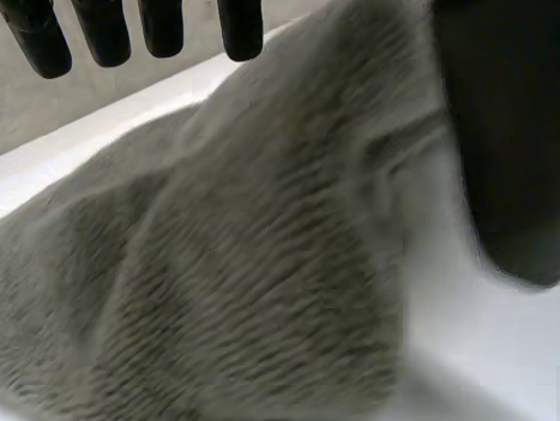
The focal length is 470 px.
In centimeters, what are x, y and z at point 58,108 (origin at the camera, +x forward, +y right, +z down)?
(64.7, -31.6, -14.5)

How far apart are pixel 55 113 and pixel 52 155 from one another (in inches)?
4.92

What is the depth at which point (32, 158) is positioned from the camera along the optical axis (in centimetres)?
56.2

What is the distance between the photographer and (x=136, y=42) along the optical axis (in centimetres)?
67.8

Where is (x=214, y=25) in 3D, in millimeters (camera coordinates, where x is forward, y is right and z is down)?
(736, -105, -295)

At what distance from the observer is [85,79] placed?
65.6 centimetres

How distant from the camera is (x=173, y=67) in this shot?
28.29 inches

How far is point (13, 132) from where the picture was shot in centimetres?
62.5

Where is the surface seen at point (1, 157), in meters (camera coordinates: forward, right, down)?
(0.611, -0.377, -0.071)

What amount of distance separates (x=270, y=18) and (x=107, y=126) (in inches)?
14.03

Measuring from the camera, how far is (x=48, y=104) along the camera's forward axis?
0.64 m

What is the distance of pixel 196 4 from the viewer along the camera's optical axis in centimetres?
71.1

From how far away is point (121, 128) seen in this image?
561 mm

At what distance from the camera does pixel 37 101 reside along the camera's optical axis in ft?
2.07
